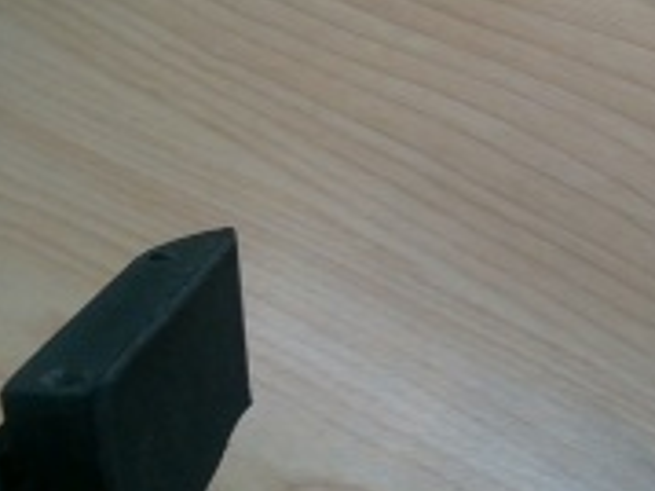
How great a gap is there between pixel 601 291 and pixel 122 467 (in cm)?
10.0

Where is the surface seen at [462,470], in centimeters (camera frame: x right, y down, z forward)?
(2.2, 3.6, 12.6)

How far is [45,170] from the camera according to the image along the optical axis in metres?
0.19

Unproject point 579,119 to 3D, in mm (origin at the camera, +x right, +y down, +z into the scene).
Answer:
(57, -28, 172)

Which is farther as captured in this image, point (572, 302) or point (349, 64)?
point (349, 64)

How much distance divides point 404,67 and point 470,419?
95 mm

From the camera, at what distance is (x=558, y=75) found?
0.599 feet

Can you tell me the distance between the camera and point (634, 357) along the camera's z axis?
13.3 centimetres

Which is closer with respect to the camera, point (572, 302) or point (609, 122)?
point (572, 302)

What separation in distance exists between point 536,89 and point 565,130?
1.5cm

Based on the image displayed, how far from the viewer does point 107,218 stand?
0.580 ft

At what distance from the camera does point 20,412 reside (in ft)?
0.23

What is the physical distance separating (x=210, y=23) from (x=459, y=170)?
8.8 centimetres

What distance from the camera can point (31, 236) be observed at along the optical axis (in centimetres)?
17.7

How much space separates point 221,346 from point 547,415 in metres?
0.06

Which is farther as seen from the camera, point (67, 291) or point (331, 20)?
point (331, 20)

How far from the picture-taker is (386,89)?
0.621 ft

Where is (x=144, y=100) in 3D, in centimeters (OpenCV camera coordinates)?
(-4.3, -3.5, 20.1)

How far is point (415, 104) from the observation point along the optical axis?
18.4cm

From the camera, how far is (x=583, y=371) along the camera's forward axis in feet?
0.44

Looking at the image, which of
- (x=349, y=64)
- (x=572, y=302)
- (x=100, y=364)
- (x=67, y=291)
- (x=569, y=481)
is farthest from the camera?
(x=349, y=64)

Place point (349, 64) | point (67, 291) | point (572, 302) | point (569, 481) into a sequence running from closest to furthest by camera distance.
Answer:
point (569, 481), point (572, 302), point (67, 291), point (349, 64)

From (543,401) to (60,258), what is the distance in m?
0.10
